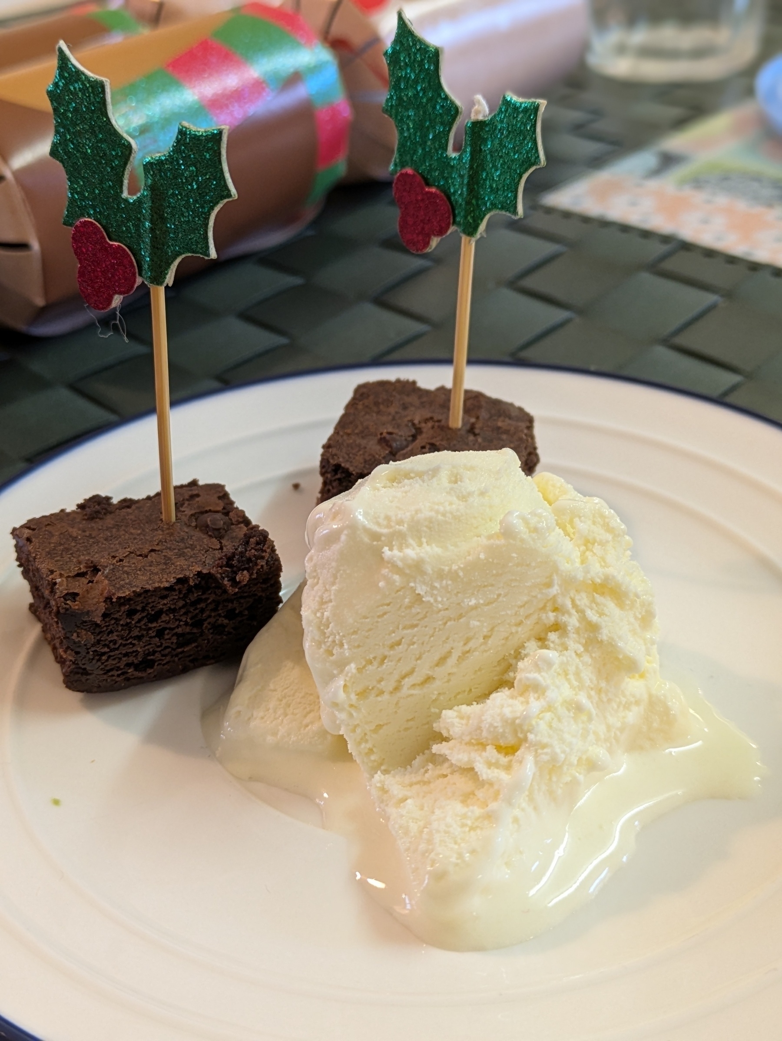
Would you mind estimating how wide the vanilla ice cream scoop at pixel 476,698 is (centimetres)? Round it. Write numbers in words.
seven centimetres
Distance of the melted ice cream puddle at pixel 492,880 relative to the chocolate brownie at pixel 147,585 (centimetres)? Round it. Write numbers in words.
eight centimetres
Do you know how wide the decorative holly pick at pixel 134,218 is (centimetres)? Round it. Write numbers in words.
three centimetres
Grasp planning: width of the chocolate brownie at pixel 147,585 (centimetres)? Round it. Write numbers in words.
five centimetres
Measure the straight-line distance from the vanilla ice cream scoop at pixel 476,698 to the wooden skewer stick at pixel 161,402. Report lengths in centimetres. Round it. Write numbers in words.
eight centimetres
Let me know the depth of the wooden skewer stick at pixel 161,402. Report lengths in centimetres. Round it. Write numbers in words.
thirty-one centimetres
